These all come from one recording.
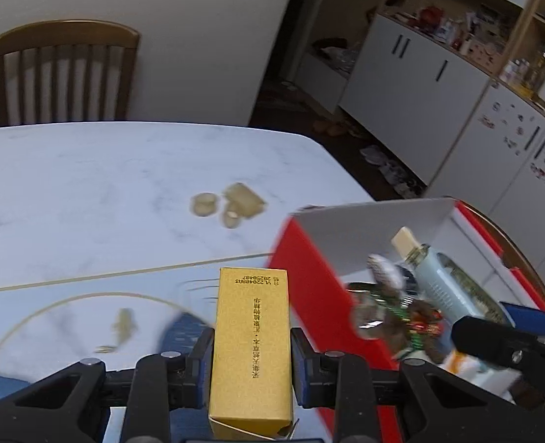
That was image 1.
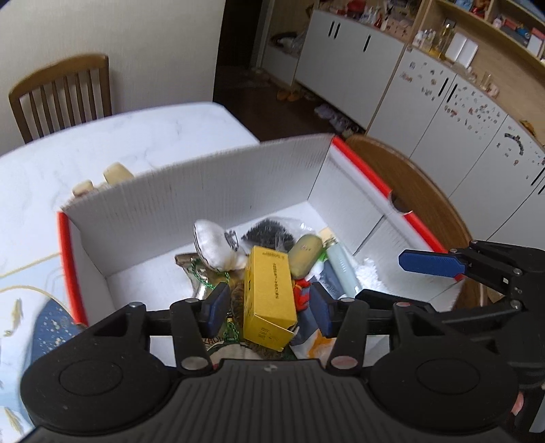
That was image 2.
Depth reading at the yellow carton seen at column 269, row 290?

The depth is 18 cm.

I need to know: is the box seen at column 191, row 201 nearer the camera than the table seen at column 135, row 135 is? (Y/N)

Y.

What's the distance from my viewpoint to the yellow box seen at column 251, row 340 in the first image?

Around 13 cm.

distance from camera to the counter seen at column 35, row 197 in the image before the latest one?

That's 37 cm.

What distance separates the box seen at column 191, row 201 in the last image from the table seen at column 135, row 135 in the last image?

Close to 25 cm.

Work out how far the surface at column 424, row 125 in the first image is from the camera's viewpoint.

I'd estimate 209 cm.

